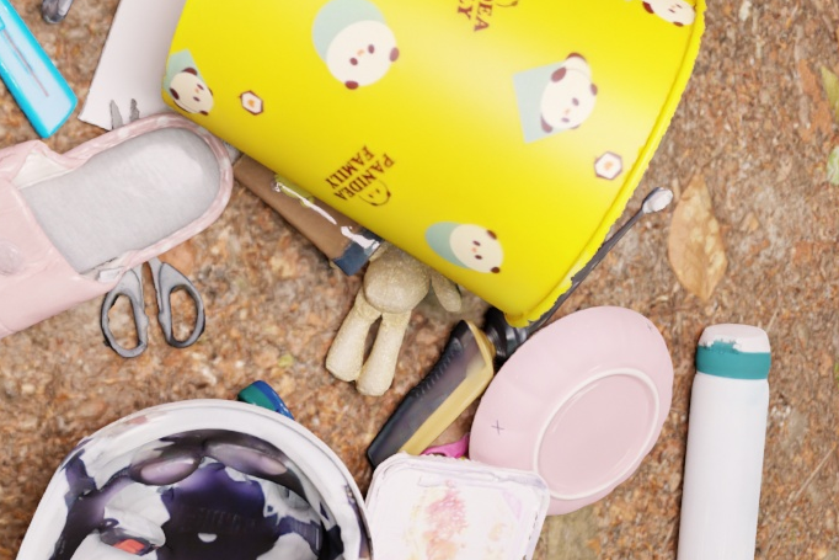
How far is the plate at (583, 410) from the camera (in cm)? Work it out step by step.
Edges: (666, 344), (547, 512)
Physical size across the view ≈ 16.3 cm
Size in pixels = √((666 - 547)² + (512 - 344)²) = 206 px
Focal length ≈ 1130 px
Distance from the camera = focal length × physical size / size in pixels = 1130 × 16.3 / 206 = 89.4 cm
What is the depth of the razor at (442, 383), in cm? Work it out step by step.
Edges: (502, 313), (371, 468)
Physical size across the view ≈ 15.6 cm
Size in pixels = √((502 - 371)² + (468 - 313)²) = 203 px
Distance from the camera = focal length × physical size / size in pixels = 1130 × 15.6 / 203 = 86.8 cm
